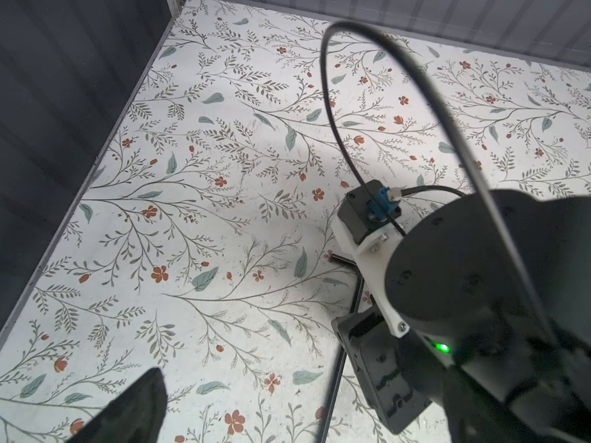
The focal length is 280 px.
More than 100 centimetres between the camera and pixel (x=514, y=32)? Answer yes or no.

no

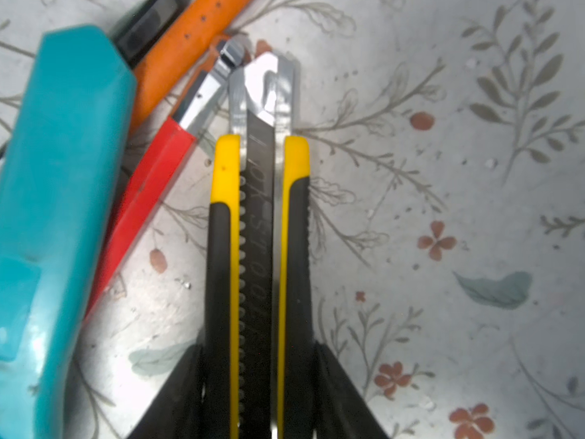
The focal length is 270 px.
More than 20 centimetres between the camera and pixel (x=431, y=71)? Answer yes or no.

no

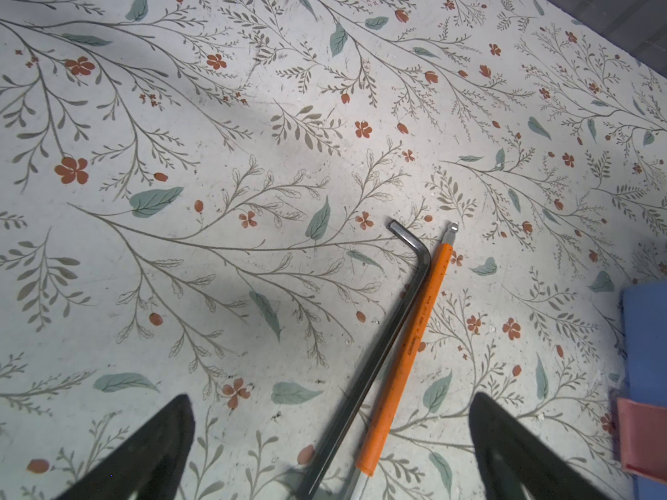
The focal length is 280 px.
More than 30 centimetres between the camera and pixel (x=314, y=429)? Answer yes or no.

no

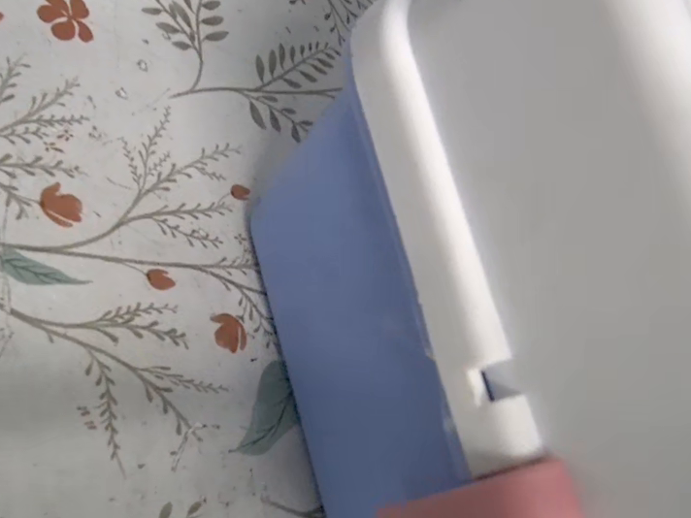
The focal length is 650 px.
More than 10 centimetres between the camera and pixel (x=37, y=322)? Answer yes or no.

yes

